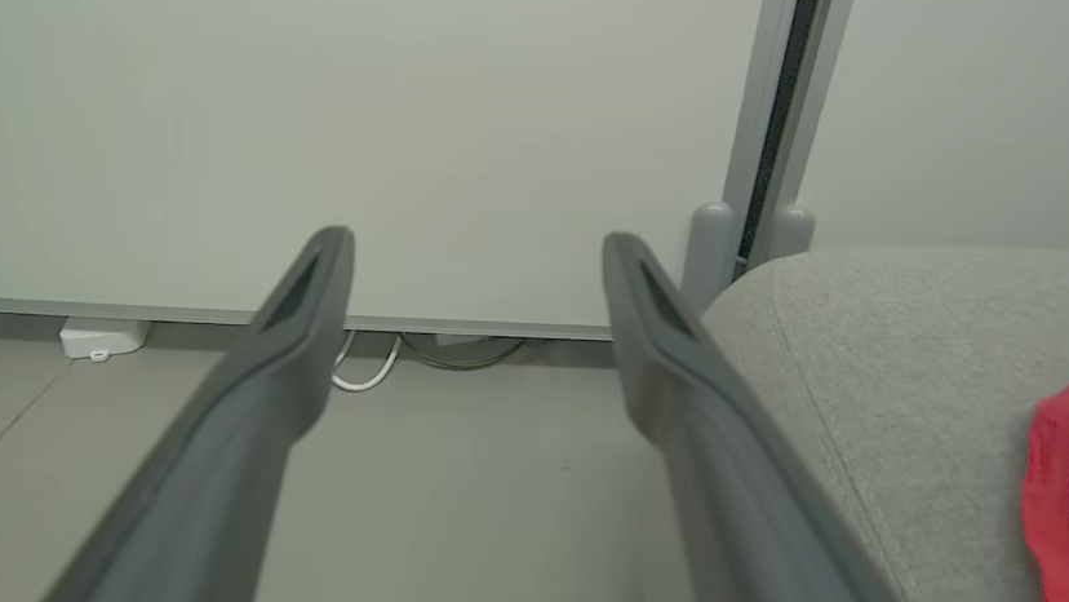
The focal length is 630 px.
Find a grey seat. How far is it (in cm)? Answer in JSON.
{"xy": [904, 345], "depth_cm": 27.7}
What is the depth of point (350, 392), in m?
0.731
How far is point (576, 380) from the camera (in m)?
0.755
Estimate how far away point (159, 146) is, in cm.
63.9
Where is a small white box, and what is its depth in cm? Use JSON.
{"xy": [94, 339], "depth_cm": 77.1}
